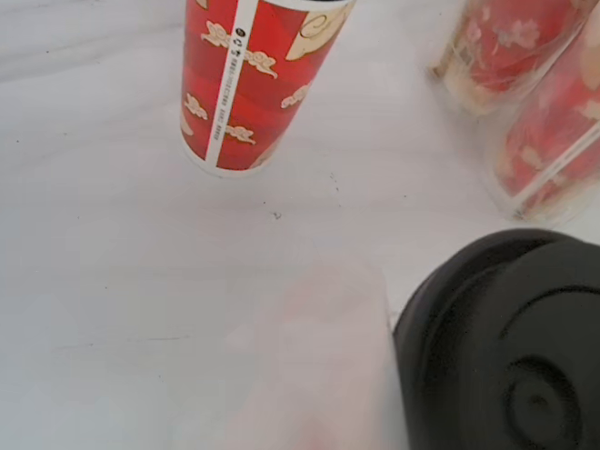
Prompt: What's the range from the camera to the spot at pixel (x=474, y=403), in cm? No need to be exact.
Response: 10 cm

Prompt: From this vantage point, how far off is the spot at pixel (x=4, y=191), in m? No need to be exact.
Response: 0.36 m

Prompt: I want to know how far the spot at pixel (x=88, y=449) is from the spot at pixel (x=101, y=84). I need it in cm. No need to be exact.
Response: 20 cm

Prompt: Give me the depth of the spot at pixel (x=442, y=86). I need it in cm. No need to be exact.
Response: 48 cm

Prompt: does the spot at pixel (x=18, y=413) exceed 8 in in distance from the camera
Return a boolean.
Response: true

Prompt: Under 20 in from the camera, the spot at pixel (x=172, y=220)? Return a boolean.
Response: true

